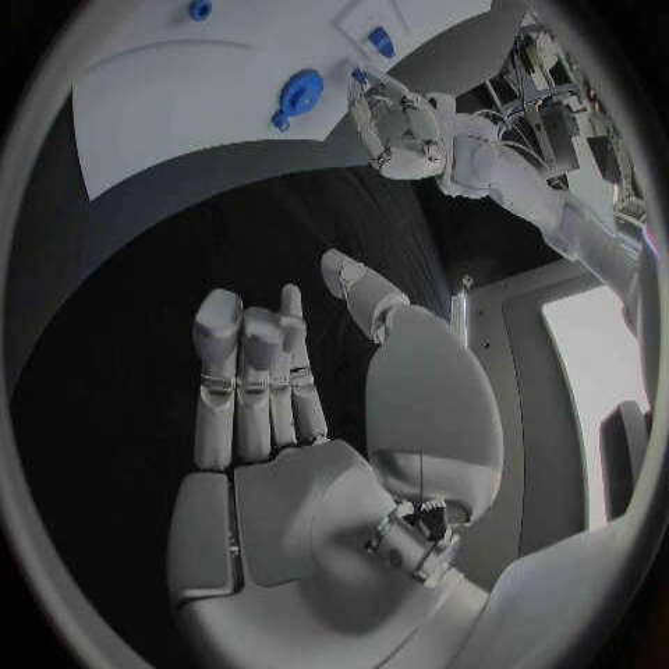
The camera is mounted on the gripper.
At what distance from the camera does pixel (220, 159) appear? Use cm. Depth: 18.9 centimeters.
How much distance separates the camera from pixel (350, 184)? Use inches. Roughly 44.2 inches.
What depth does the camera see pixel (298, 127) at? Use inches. Maybe 9.2 inches.
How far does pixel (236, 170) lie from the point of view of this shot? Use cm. It's 23.5 centimeters away.
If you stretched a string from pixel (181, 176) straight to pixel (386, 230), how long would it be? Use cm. Straight line: 150.4 centimeters.
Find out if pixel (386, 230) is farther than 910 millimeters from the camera yes
